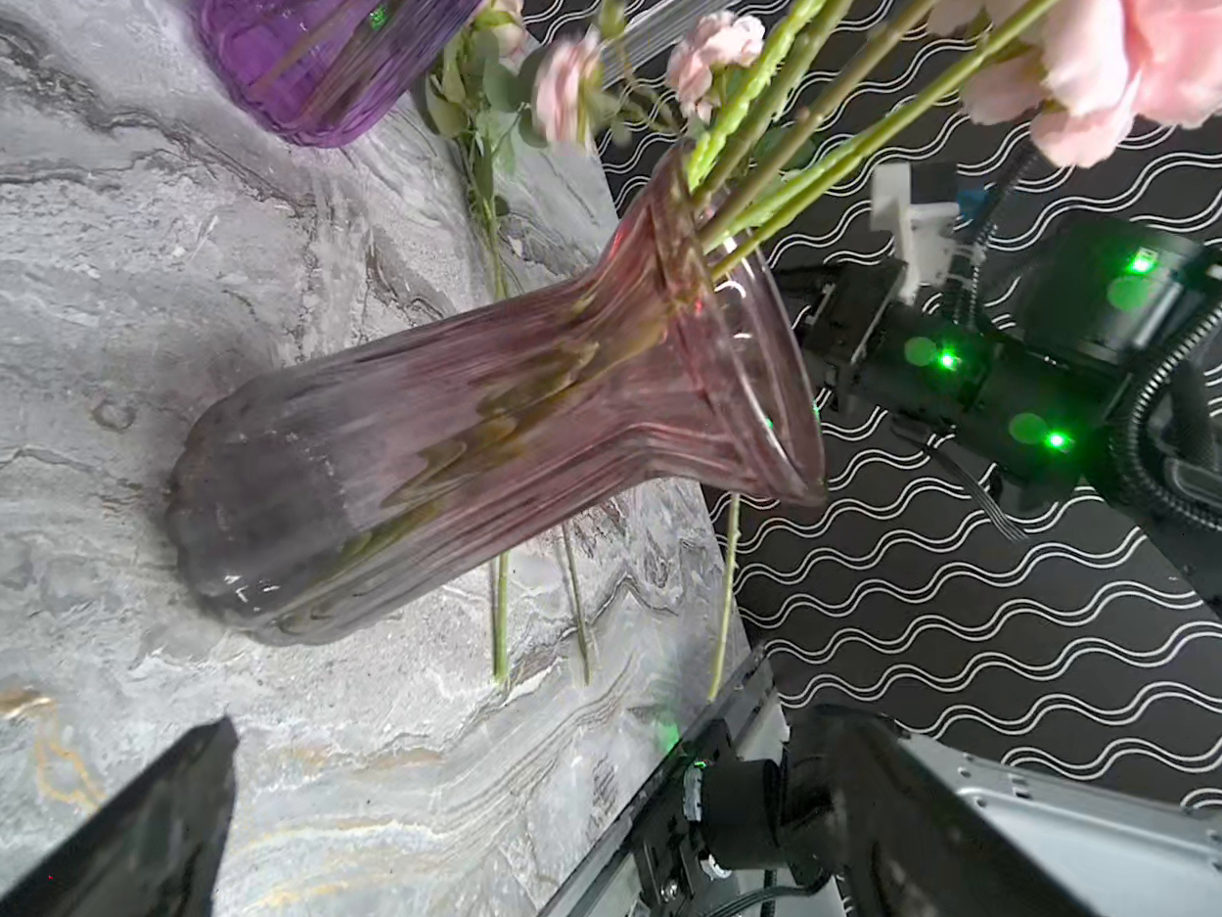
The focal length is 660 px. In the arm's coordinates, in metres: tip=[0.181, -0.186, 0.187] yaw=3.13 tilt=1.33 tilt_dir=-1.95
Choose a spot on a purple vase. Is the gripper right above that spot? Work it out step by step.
Purple vase: at (387, 461)
Spot straight below the gripper: (3, 837)
Offset right in the image: about 0.025 m
Offset up in the image: about 0.087 m
Image right, in the arm's axes = (cos(yaw), sin(yaw)) = (cos(3.13), sin(3.13)) = (-1.000, 0.012)
Image up, in the arm's axes = (-sin(yaw), cos(yaw)) = (-0.012, -1.000)
Move = offset right * image right + offset up * image up = 0.025 * (-1.000, 0.012) + 0.087 * (-0.012, -1.000) = (-0.026, -0.087) m
Goal = tip + move = (0.181, -0.186) + (-0.026, -0.087) = (0.155, -0.273) m
Distance to move = sqrt((-0.026)^2 + (-0.087)^2) = 0.091 m
Lined up (within 0.02 m)? 0.091 >= 0.02, so no
